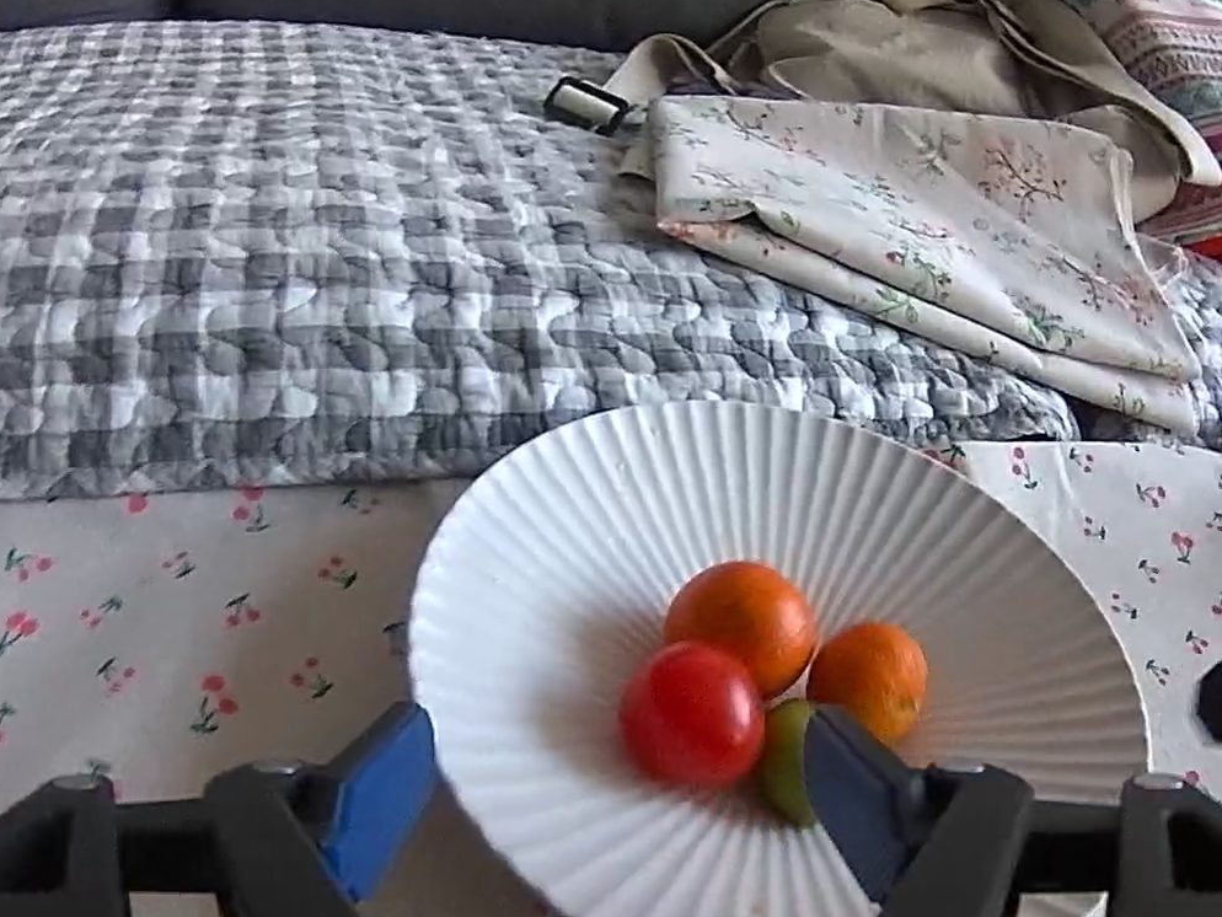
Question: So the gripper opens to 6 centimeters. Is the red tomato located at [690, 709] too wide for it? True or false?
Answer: false

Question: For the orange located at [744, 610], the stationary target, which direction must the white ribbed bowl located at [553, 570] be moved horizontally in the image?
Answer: right

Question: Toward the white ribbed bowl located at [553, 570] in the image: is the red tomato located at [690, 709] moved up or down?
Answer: up

